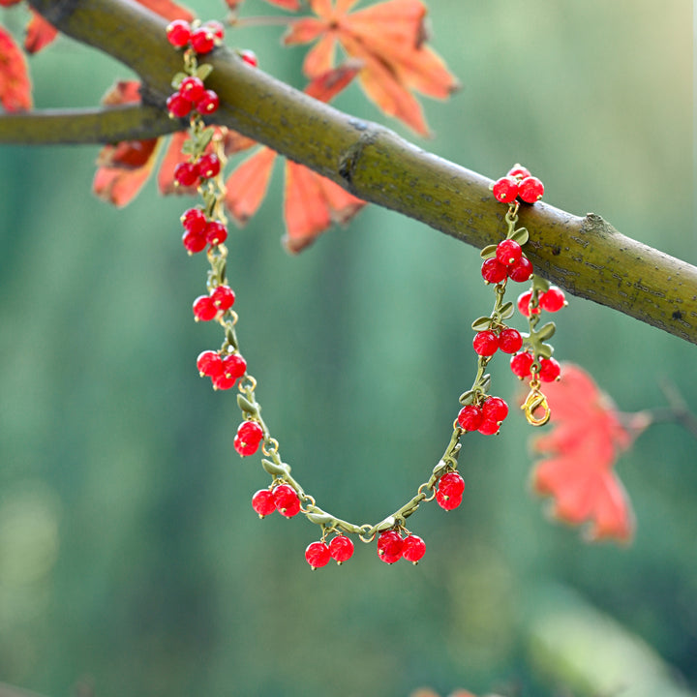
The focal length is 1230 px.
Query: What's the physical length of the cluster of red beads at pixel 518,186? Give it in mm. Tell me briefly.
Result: Roughly 14 mm.
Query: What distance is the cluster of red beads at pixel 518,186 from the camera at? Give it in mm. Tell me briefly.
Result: Its depth is about 353 mm.
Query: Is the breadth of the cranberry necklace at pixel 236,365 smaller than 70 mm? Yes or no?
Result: No.
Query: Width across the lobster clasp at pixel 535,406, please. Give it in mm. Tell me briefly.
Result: It measures about 8 mm.
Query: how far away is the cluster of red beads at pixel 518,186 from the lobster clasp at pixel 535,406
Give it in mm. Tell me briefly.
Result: Roughly 76 mm in a straight line.
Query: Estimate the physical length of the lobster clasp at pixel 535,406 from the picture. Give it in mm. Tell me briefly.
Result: Around 13 mm, longest side.
